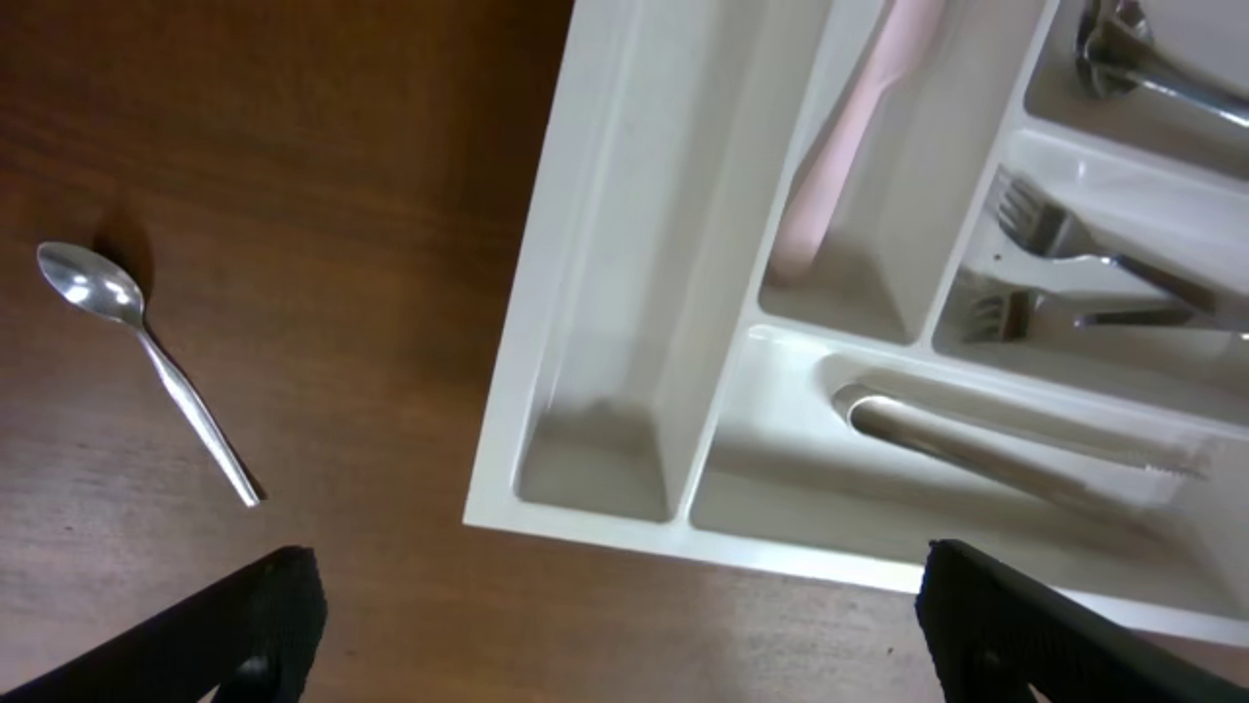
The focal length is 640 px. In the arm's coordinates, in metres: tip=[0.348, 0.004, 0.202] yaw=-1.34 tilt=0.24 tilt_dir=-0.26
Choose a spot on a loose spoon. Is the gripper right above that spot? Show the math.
Loose spoon: pixel (186, 395)
Going straight down, the gripper lands at: (574, 315)
Error right in the image: about -0.178 m
Error up in the image: about -0.035 m
Image right, in the arm's axes = (cos(yaw), sin(yaw)) = (cos(-1.34), sin(-1.34)) = (0.229, -0.973)
Image up, in the arm's axes = (-sin(yaw), cos(yaw)) = (0.973, 0.229)
Move = error right * image right + error up * image up = -0.178 * (0.229, -0.973) + (-0.035) * (0.973, 0.229) = (-0.075, 0.165) m
Goal = tip + move = (0.348, 0.004) + (-0.075, 0.165) = (0.273, 0.169) m
Length of the move = sqrt((-0.075)^2 + 0.165^2) = 0.181 m
Lined up (within 0.02 m)? 0.181 >= 0.02, so no
